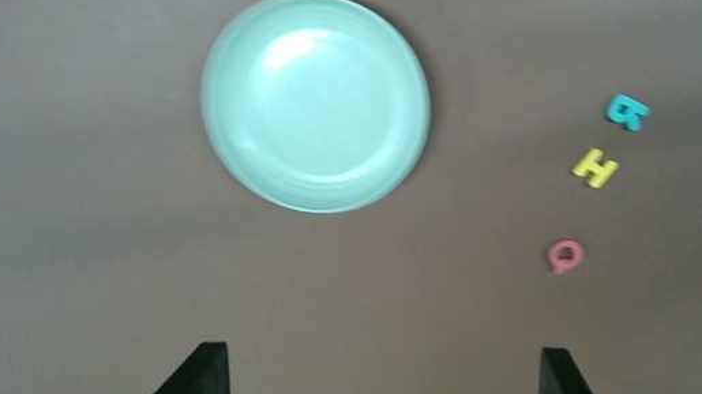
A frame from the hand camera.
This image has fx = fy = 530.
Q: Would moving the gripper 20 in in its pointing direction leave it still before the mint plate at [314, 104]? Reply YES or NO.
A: NO.
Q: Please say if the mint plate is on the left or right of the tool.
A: left
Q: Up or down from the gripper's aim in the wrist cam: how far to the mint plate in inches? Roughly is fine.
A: 4 up
